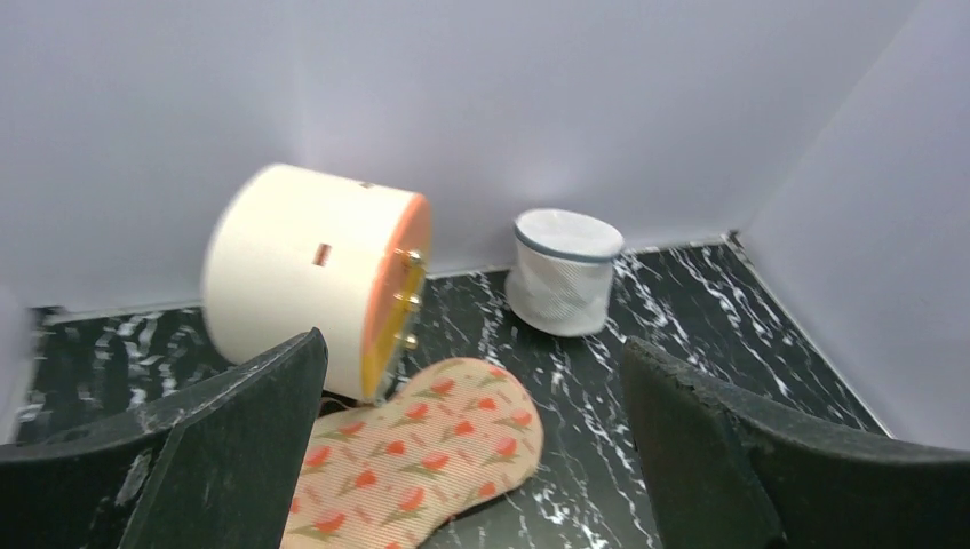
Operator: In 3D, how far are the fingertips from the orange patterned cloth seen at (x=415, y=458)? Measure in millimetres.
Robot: ~424 mm
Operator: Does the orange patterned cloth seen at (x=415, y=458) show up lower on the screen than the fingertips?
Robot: yes
